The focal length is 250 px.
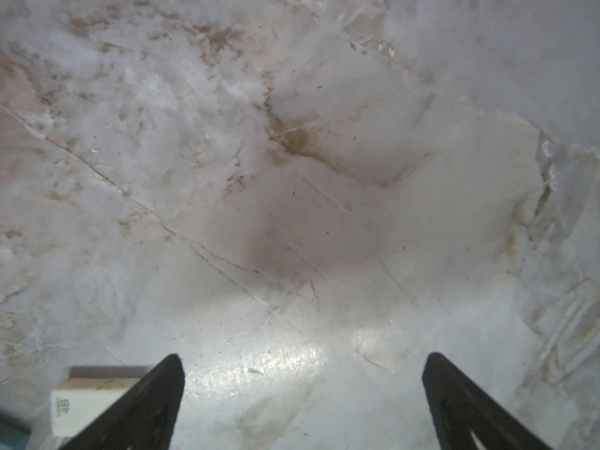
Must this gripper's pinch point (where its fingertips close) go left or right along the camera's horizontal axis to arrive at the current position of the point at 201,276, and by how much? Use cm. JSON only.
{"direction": "left", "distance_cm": 5.5}

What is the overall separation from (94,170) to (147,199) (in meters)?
0.030

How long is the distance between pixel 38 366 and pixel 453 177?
0.241m

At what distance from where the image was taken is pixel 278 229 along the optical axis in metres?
0.133

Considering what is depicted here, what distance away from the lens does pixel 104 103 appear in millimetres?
130

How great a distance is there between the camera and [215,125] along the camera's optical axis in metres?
0.130

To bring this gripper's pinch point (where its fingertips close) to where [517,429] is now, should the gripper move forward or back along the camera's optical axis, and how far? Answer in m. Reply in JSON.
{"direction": "back", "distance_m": 0.035}

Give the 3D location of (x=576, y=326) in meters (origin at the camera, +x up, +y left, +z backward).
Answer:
(-0.052, -0.152, -0.135)

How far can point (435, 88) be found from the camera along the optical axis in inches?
5.01

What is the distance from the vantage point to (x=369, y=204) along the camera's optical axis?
0.132 m

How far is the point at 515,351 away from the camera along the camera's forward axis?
13.7 cm

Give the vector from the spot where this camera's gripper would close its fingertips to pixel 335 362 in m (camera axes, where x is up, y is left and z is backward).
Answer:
(-0.020, -0.016, -0.043)

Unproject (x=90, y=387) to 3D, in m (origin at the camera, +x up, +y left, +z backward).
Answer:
(-0.078, 0.107, -0.132)

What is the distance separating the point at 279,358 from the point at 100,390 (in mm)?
91

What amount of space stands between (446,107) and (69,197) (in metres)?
0.199

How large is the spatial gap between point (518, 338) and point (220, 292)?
0.164 metres

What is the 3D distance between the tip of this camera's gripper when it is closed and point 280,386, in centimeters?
5.6

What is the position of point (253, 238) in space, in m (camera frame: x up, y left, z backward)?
(-0.007, 0.025, -0.134)

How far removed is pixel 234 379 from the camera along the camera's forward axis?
0.457 ft

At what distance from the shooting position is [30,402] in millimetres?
142

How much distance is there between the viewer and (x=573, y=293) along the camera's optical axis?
0.134m

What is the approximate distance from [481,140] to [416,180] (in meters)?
0.038
